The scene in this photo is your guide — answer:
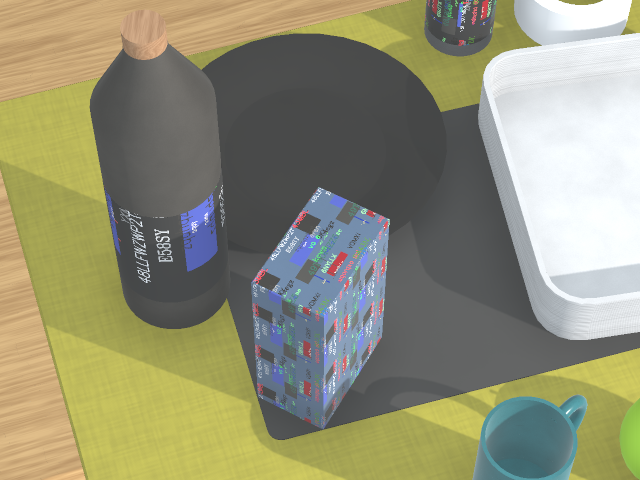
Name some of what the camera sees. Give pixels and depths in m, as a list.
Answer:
- plate (321, 133): 1.409 m
- box (320, 306): 1.120 m

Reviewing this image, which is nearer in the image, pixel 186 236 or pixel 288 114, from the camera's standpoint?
pixel 186 236

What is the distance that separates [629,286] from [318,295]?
320 mm

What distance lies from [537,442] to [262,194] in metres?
0.328

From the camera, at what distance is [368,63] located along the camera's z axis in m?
1.440

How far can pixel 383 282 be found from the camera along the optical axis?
1226mm

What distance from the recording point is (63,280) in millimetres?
1330

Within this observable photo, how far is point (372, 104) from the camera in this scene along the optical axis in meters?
1.425

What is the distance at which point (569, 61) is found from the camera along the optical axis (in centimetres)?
141.6

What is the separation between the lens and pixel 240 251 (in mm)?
1345

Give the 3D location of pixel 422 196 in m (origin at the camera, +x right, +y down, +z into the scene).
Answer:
(0.085, -0.036, 1.355)

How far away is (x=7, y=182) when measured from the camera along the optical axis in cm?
138.6

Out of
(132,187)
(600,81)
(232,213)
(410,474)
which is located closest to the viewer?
(132,187)

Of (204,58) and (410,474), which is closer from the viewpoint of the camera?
(410,474)

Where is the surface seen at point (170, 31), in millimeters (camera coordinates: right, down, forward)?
(-248, -346, 2698)

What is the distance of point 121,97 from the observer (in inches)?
43.20

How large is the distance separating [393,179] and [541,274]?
6.84 inches

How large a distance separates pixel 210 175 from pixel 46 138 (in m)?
0.294
